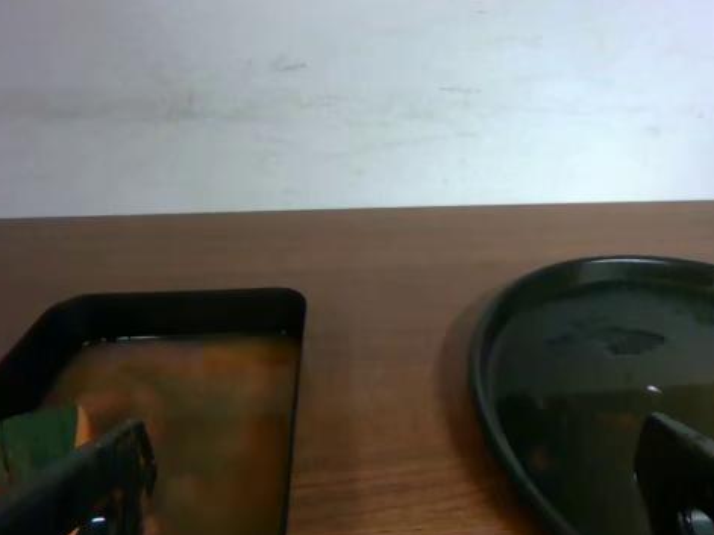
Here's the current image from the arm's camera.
Q: Which is more close to camera, the surface at (599,378) or the surface at (604,93)? Format: JSON
A: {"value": "surface at (599,378)"}
Q: Report the depth value at the surface at (287,503). (in millimetres) Format: JSON
A: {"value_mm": 267}
Q: what is distance of the surface at (591,34) to the camera
(in millimetres) Format: JSON
A: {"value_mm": 533}
Q: camera to the surface at (232,240) distance pls
(in millimetres) Format: JSON
A: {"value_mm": 554}
